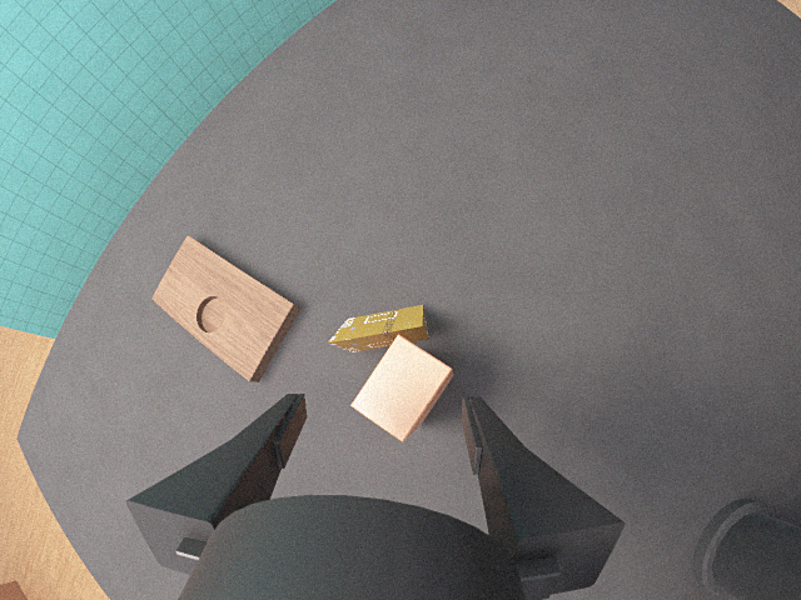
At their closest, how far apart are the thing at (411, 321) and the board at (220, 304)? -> about 0.042 m
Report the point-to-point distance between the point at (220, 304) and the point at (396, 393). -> about 0.199 m
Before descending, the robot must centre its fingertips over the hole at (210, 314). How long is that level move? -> about 0.188 m
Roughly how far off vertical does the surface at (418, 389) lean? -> about 90°
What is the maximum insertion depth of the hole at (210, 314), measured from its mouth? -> about 0.008 m
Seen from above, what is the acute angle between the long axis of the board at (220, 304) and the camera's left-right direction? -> about 30°
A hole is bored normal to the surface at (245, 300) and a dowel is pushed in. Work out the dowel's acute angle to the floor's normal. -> about 0°
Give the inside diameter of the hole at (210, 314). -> about 0.032 m
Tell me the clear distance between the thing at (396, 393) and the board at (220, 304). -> about 0.096 m
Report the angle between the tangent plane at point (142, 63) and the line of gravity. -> about 0°
